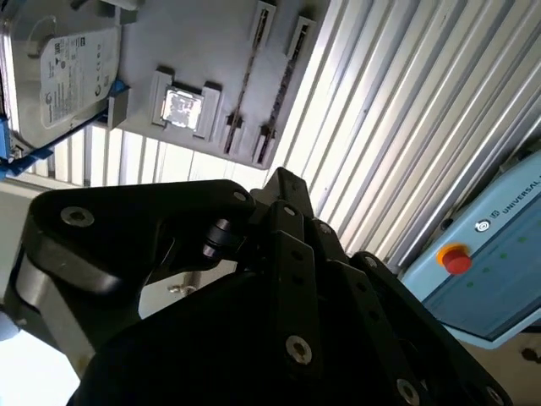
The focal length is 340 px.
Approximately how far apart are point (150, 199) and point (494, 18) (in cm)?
35.4

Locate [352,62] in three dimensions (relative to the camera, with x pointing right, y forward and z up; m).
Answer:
(0.080, 0.321, 0.135)

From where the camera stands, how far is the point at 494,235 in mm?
387

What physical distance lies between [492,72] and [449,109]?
49 millimetres

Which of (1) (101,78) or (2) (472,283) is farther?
(2) (472,283)

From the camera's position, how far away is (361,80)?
330mm

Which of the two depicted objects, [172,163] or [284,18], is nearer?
[284,18]

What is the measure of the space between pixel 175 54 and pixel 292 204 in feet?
0.815

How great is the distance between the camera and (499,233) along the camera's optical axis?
0.386 m

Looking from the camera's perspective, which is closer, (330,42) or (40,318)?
(40,318)

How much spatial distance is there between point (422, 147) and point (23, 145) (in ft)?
1.188

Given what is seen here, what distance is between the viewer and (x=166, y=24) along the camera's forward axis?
0.977 feet

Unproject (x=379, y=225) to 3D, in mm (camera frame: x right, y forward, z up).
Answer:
(140, 425, -29)

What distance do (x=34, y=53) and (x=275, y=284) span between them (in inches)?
8.35

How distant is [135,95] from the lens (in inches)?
12.99

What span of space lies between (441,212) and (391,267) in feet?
0.333

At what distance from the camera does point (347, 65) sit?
32.2 cm

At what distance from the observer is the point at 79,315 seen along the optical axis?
6.9 cm

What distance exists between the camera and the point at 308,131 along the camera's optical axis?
1.175ft

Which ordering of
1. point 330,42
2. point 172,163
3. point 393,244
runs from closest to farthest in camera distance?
1. point 330,42
2. point 172,163
3. point 393,244

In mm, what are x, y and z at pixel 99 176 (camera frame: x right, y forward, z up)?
(-198, 387, 30)

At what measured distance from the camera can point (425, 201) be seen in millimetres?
406

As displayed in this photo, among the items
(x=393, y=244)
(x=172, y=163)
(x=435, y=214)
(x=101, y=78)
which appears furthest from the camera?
(x=393, y=244)
